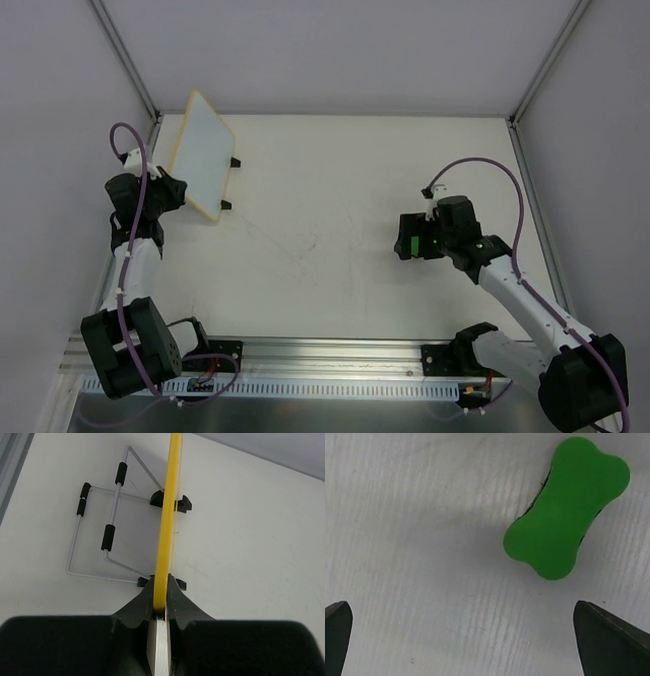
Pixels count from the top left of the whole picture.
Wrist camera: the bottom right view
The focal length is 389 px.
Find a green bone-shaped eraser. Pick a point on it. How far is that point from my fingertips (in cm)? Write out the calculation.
Where the fingertips would meet: at (460, 612), depth: about 14.9 cm
Green bone-shaped eraser: at (566, 507), depth: about 20.1 cm
Forward = object depth - fingertip depth = 20.1 - 14.9 = 5.2 cm
Right of the fingertips: about 5.5 cm
Down from the fingertips: about -4.8 cm
Straight-line distance = sqrt(forward^2 + right^2 + down^2) = sqrt(5.2^2 + 5.5^2 + (-4.8)^2) = 9.0 cm
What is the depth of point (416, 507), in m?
0.239
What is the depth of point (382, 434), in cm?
23.7
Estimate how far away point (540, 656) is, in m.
0.236
